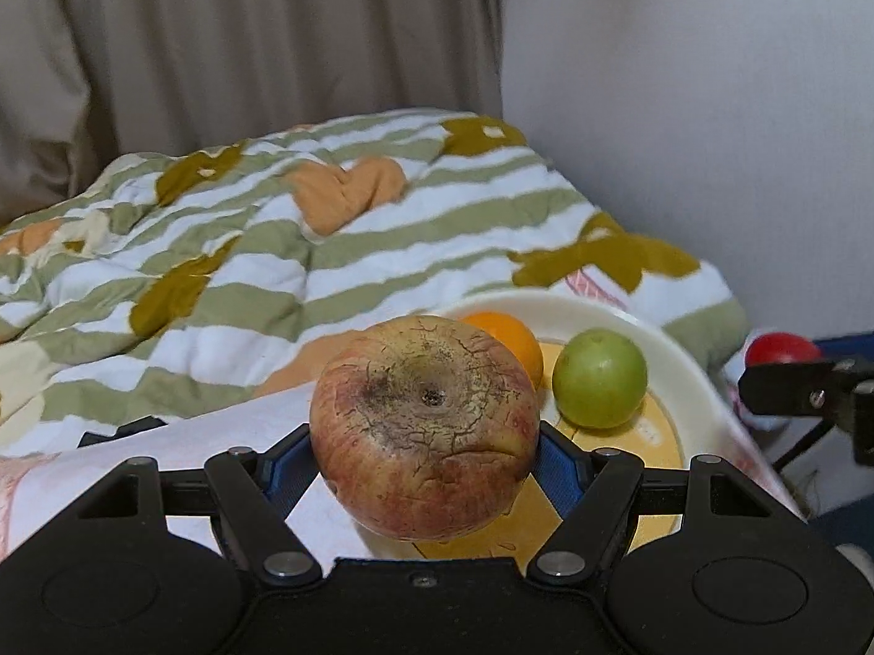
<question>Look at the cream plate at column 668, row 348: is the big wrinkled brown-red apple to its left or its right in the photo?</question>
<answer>Left.</answer>
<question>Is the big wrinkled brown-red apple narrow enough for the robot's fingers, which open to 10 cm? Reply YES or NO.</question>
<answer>YES.</answer>
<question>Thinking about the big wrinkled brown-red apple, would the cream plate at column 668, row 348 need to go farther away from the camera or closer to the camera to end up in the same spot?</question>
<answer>Closer.</answer>
